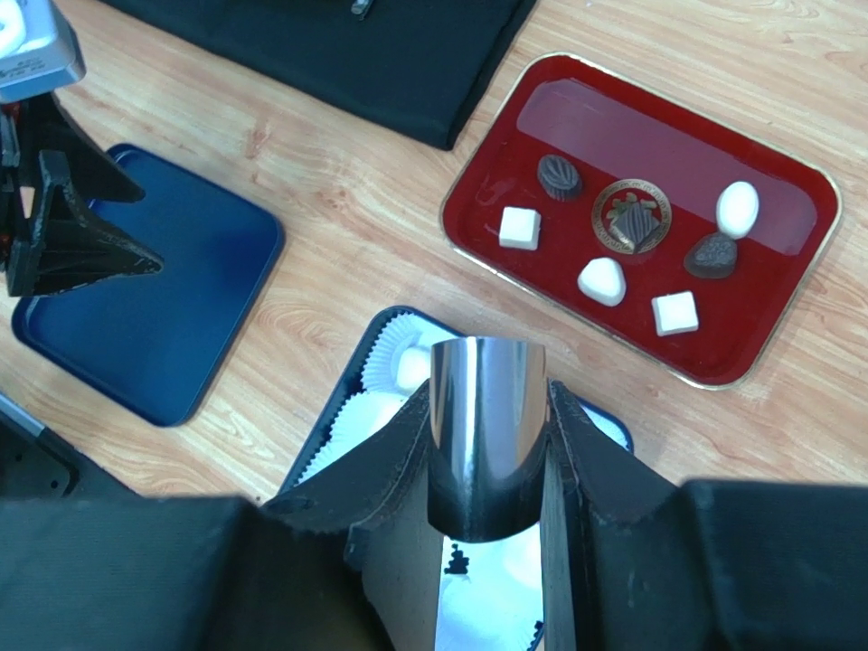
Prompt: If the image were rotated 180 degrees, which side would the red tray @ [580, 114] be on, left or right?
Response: left

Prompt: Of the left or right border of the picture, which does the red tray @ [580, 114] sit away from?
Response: left

